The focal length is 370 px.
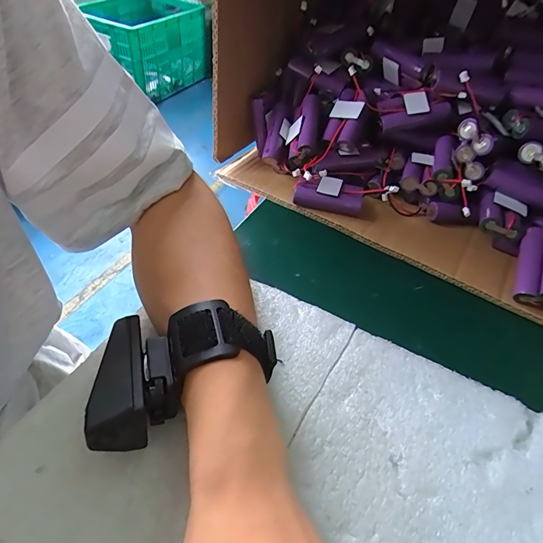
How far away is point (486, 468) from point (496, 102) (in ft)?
1.065

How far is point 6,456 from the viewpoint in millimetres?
192

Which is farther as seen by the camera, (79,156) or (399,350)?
(399,350)

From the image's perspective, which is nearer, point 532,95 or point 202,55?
point 532,95

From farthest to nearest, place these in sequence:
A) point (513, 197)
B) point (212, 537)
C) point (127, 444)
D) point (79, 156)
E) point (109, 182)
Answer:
1. point (513, 197)
2. point (109, 182)
3. point (79, 156)
4. point (127, 444)
5. point (212, 537)

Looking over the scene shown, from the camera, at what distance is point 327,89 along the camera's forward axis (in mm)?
402

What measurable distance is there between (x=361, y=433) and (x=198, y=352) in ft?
0.358

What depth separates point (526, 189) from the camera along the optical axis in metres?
0.330

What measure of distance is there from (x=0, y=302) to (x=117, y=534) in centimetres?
16.0

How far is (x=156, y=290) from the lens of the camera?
0.755 ft

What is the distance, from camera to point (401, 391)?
0.236m

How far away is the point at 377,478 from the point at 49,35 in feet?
0.953

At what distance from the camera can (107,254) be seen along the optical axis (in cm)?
131.6

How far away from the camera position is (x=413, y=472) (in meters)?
0.205

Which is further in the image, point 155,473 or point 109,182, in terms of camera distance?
point 109,182

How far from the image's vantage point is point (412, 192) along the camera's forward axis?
14.91 inches

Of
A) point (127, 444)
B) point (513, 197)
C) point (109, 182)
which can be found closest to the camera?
point (127, 444)

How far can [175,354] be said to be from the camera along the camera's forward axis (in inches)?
7.64

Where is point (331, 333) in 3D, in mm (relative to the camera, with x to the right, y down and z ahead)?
(42, 43, 262)

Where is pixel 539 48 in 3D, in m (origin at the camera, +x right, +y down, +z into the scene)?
(0.258, -0.215, 0.360)

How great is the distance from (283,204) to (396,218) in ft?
0.371

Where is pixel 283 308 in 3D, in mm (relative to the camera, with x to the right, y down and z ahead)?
(9, 28, 276)

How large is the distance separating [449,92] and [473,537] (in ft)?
1.154
